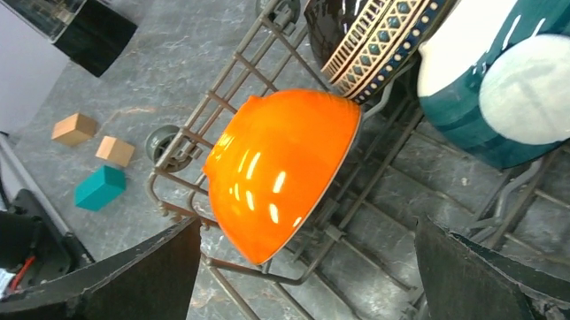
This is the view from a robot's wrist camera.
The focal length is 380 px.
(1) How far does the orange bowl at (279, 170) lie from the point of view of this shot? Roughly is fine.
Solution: Roughly 0.19 m
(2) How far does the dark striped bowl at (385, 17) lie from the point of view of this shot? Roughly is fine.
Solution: Roughly 0.19 m
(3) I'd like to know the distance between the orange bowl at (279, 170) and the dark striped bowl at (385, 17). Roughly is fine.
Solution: Roughly 0.09 m
